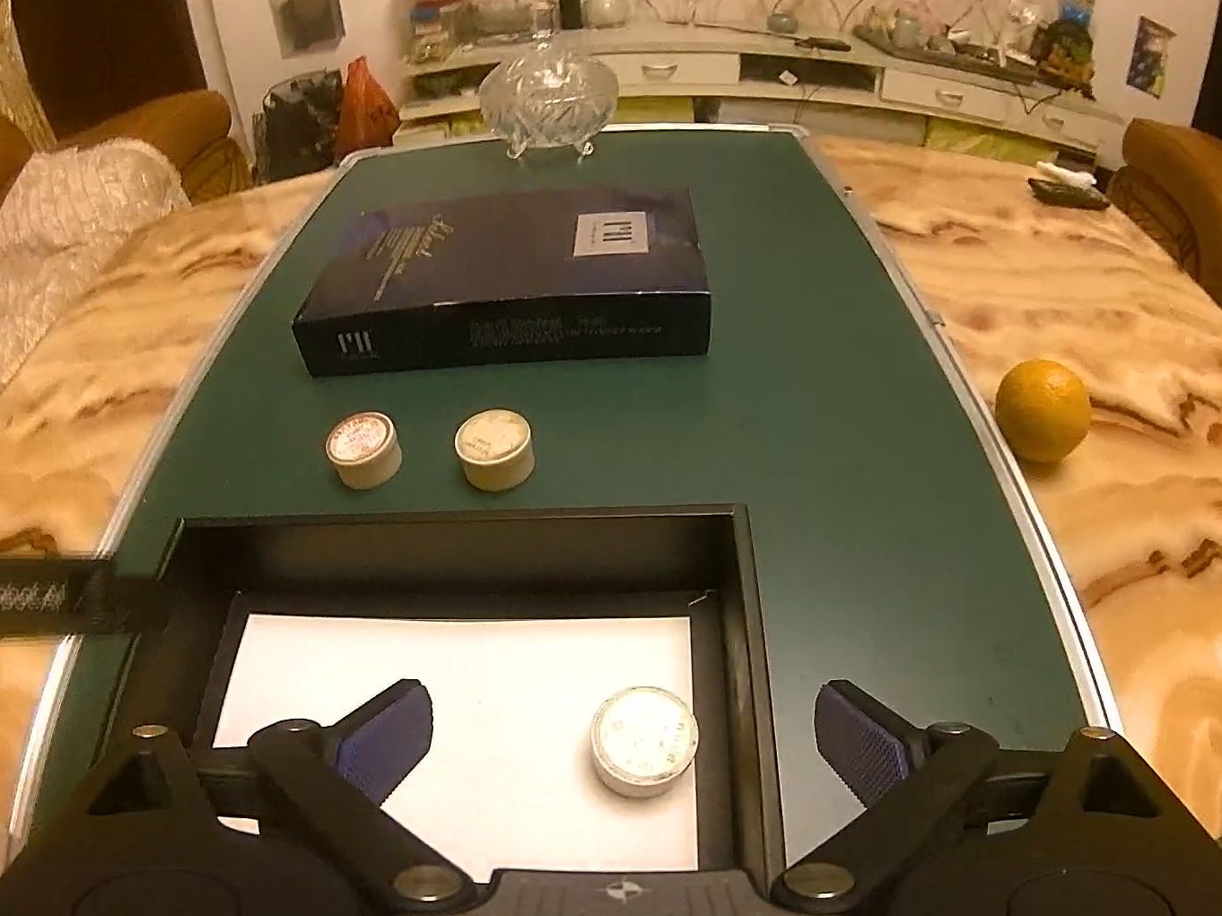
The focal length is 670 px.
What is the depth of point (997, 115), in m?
1.60
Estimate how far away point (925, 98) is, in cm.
160.0
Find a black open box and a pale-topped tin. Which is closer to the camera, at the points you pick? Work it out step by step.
Black open box: pixel (748, 630), depth: about 23.1 cm
Pale-topped tin: pixel (496, 448), depth: about 33.9 cm
Depths: 23.1 < 33.9
Answer: black open box
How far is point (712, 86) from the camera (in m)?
1.64
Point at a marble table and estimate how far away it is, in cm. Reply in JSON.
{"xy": [1167, 448], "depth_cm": 38.2}
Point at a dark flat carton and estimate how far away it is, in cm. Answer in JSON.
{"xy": [507, 288], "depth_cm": 38.9}
